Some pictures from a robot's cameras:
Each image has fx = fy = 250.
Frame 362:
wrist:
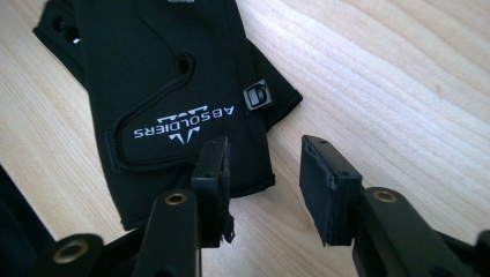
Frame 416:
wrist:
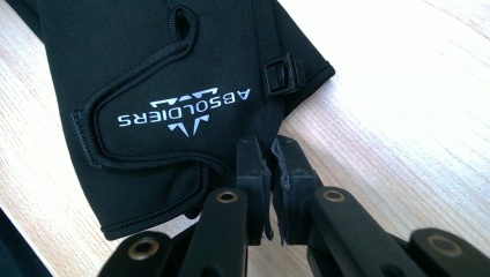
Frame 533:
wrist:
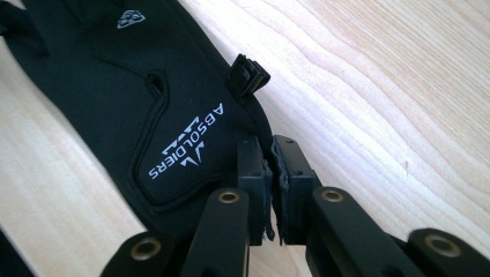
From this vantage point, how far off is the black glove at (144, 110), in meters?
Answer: 0.156 metres.
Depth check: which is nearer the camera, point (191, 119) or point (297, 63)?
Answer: Point (191, 119).
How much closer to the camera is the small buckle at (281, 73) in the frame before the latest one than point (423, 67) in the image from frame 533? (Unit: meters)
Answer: 0.091 metres.
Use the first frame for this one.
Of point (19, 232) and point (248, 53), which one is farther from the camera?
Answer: Point (19, 232).
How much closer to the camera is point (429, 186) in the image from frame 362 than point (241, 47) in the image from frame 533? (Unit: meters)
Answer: 0.053 metres.
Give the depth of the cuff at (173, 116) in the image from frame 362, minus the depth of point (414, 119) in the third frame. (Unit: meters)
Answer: -0.030 metres.
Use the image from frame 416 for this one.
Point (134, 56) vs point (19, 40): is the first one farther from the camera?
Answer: No.
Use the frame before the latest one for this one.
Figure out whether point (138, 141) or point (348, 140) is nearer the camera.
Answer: Point (138, 141).
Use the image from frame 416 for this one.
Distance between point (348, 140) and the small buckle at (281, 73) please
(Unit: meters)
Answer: 0.046 metres.
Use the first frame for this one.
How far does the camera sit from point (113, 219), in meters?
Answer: 0.154 metres.
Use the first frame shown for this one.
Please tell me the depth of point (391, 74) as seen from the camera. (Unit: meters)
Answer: 0.140 metres.
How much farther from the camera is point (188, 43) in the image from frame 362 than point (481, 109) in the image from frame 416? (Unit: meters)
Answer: 0.046 metres.
